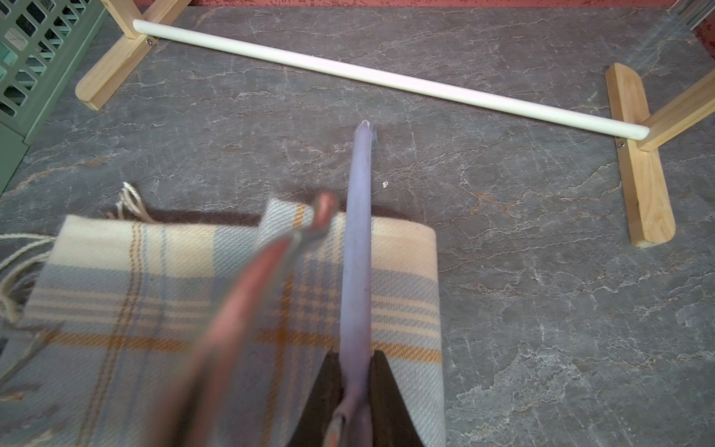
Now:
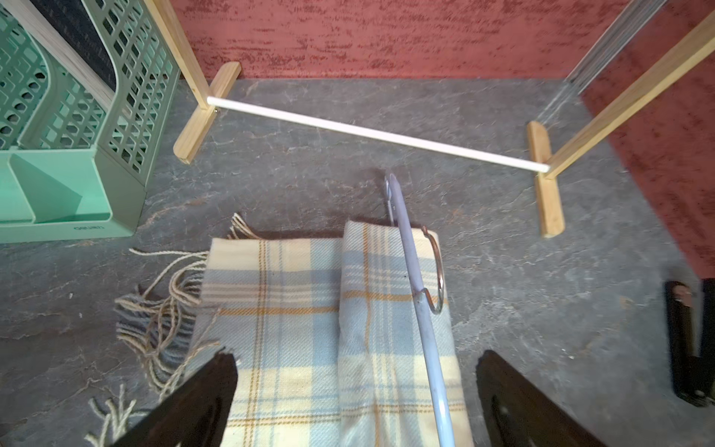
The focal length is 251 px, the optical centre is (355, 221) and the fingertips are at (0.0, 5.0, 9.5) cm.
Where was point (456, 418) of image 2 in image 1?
out of view
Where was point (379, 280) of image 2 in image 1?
[312, 308]
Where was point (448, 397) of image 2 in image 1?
out of view
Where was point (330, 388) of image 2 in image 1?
out of view
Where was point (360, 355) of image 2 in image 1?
out of view
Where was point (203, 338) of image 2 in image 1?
[2, 382]
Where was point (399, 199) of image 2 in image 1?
[358, 160]
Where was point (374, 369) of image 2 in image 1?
out of view
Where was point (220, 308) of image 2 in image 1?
[47, 332]
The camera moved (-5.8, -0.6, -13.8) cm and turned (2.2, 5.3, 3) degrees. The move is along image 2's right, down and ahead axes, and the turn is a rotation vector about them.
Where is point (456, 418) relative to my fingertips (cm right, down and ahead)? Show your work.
Match in image 1: out of view, so can't triangulate
Estimated depth ~ 26.7 cm
Right of the camera ~ 10.9 cm
Down from the camera ~ 19.7 cm
Offset = (right, down, depth) - fingertips = (10.9, 19.7, 26.7) - (0.0, 5.0, 9.5) = (10.9, 14.7, 17.2) cm
Would closing now pinch that exact spot? no
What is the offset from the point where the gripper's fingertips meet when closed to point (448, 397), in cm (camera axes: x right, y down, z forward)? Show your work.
Match in image 1: out of view, so can't triangulate
Estimated depth ~ 27.6 cm
Right of the camera ~ 10.4 cm
Down from the camera ~ 18.2 cm
Offset = (right, down, depth) - fingertips = (10.4, 18.2, 27.6) - (0.0, 5.0, 9.5) = (10.4, 13.2, 18.1) cm
Would closing now pinch that exact spot? no
